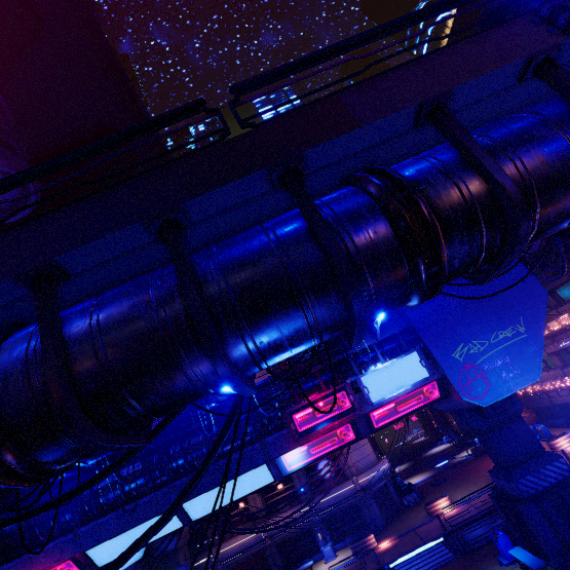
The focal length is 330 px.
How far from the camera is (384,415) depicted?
17487 millimetres

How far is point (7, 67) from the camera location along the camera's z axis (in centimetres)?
4377

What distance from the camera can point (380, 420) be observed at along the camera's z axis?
17.5 meters

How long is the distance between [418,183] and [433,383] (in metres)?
16.4

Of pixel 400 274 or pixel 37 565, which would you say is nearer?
pixel 400 274

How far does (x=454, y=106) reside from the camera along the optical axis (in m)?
4.14

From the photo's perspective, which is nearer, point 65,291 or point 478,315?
point 65,291

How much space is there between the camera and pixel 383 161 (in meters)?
4.62

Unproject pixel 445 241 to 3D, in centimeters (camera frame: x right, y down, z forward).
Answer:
(178, -49, 369)

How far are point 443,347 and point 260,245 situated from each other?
16821mm

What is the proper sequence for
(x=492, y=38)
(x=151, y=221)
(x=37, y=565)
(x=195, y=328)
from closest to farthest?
1. (x=195, y=328)
2. (x=151, y=221)
3. (x=492, y=38)
4. (x=37, y=565)

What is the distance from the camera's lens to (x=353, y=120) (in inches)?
150

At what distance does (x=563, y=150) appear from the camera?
3756mm

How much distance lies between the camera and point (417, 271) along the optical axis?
3667mm

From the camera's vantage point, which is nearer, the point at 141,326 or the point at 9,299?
the point at 141,326

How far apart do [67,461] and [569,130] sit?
277 inches

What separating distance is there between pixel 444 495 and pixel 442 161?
3493 centimetres

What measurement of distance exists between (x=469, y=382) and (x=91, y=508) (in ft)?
66.0

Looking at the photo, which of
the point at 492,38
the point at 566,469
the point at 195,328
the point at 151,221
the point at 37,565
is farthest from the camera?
the point at 566,469

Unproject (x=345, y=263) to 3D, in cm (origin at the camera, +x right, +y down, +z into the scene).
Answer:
(61, -22, 333)

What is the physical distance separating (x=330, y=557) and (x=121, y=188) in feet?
122

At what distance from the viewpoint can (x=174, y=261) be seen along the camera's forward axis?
3.49m

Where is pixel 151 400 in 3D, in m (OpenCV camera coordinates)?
(-1.45, 1.23, 3.57)
